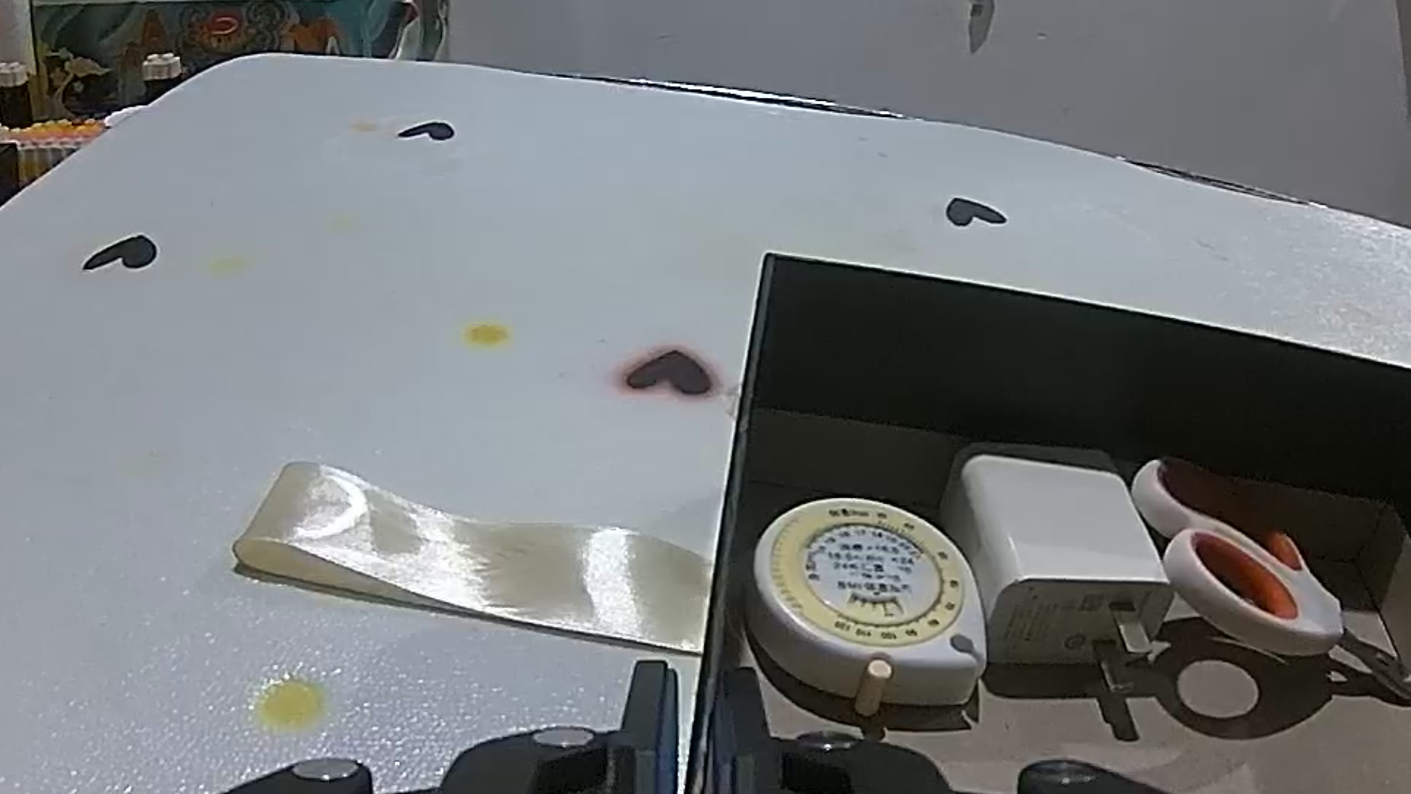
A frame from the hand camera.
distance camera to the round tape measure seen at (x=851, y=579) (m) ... 0.241
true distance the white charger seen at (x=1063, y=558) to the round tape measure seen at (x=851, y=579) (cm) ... 4.9
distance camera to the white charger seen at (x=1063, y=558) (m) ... 0.238
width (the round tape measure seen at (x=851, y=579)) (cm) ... 5.1
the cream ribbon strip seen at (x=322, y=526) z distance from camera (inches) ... 10.2
